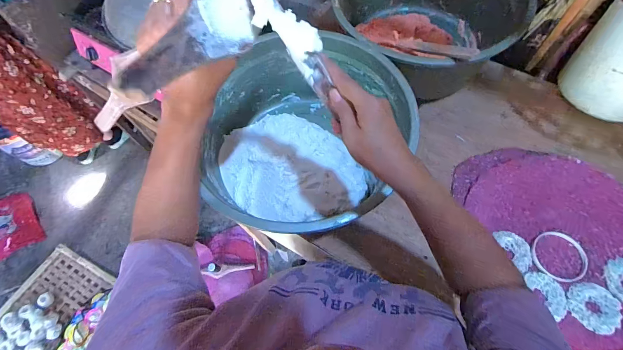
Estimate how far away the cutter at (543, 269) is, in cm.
56.0
